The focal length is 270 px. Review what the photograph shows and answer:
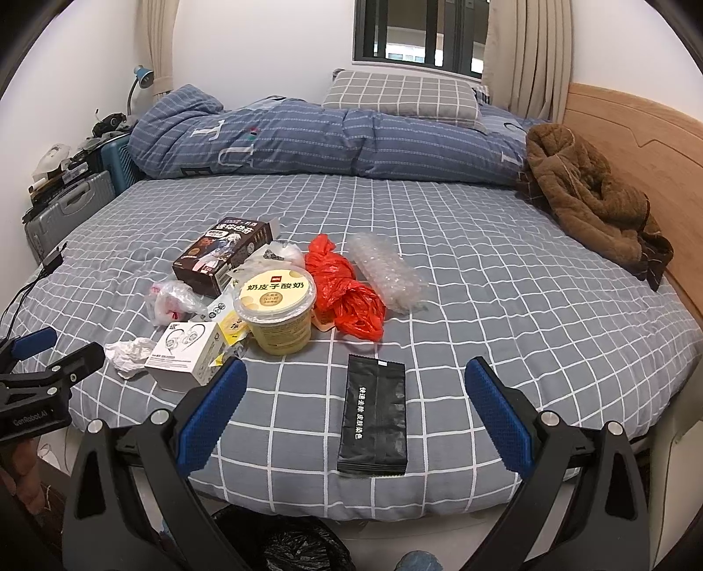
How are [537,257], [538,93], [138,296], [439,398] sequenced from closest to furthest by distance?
[439,398] < [138,296] < [537,257] < [538,93]

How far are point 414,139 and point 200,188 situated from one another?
2.345ft

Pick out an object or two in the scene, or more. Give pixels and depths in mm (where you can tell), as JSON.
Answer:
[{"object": "black flat packet", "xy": [375, 417], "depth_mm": 223}, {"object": "wooden headboard", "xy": [637, 145]}, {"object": "red bag", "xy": [345, 288], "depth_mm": 320}]

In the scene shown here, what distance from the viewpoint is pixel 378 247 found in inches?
14.52

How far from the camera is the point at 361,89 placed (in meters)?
0.870

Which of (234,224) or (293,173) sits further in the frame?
(293,173)

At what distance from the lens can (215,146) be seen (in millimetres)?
770

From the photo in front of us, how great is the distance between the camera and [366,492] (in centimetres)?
18.6

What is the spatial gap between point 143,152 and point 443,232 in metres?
1.187

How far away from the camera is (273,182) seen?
769mm

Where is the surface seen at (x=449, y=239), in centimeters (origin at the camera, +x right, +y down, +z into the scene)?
(18.1, -9.4, 50.8)

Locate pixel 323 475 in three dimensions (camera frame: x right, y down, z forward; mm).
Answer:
(-30, 162, 191)

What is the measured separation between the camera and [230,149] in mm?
772

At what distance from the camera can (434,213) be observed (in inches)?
24.55

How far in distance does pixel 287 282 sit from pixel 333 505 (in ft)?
0.747

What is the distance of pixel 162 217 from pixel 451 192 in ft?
2.770

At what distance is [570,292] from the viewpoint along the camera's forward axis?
37.4 centimetres

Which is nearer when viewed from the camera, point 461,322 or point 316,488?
point 316,488
